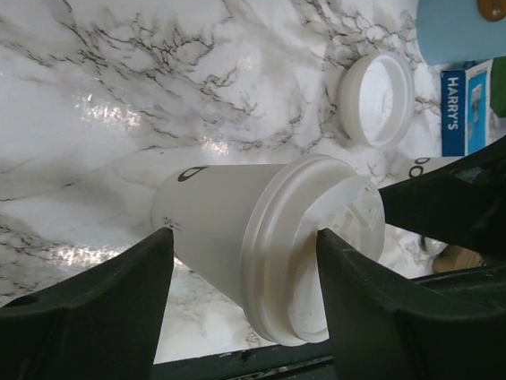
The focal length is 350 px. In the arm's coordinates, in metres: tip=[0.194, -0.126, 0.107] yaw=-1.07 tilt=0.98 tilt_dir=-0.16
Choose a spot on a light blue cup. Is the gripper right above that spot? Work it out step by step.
Light blue cup: pixel (455, 35)
Spot straight below the gripper: (244, 236)
Error right in the picture ≈ 0.370 m
Error up in the picture ≈ 0.159 m
Picture right, in the arm's axes = (cos(yaw), sin(yaw)) = (cos(-1.07), sin(-1.07)) = (0.480, -0.877)
Picture up, in the arm's axes = (-sin(yaw), cos(yaw)) = (0.877, 0.480)
Move = error right × picture right + error up × picture up = 0.370 × (0.480, -0.877) + 0.159 × (0.877, 0.480) = (0.317, -0.248) m
New position = tip + move = (0.194, -0.126) + (0.317, -0.248) = (0.511, -0.374) m
Length of the move = √(0.317² + (-0.248)²) = 0.402 m
Lined up (within 0.02 m)? 0.402 ≥ 0.02, so no
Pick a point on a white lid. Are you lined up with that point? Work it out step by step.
White lid: pixel (377, 87)
Spot straight below the gripper: (244, 236)
Error right in the picture ≈ 0.232 m
Error up in the picture ≈ 0.089 m
Picture right, in the arm's axes = (cos(yaw), sin(yaw)) = (cos(-1.07), sin(-1.07)) = (0.480, -0.877)
Picture up, in the arm's axes = (-sin(yaw), cos(yaw)) = (0.877, 0.480)
Move = error right × picture right + error up × picture up = 0.232 × (0.480, -0.877) + 0.089 × (0.877, 0.480) = (0.189, -0.161) m
New position = tip + move = (0.194, -0.126) + (0.189, -0.161) = (0.383, -0.287) m
Length of the move = √(0.189² + (-0.161)²) = 0.248 m
Lined up (within 0.02 m)? 0.248 ≥ 0.02, so no
